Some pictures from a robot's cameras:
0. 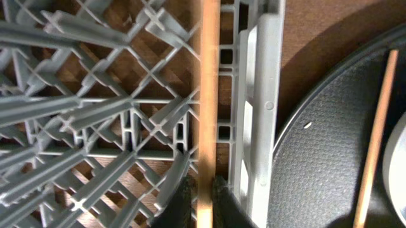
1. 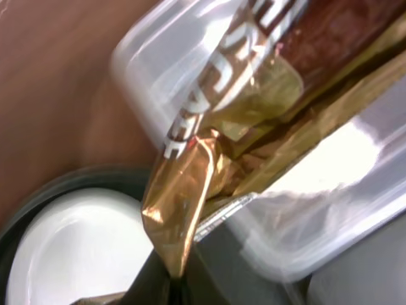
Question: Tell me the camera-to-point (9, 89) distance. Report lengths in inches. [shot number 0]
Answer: 7.7 inches

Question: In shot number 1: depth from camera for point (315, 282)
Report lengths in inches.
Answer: 9.5 inches

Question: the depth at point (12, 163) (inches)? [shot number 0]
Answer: 7.5 inches

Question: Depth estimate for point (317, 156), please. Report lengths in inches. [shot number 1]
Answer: 10.1 inches

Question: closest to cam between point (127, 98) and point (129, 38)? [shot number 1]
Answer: point (129, 38)

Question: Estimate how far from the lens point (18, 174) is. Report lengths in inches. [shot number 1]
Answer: 12.1 inches

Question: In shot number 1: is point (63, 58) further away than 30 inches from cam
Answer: no

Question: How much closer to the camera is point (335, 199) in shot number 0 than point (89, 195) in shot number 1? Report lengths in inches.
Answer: 2.6 inches

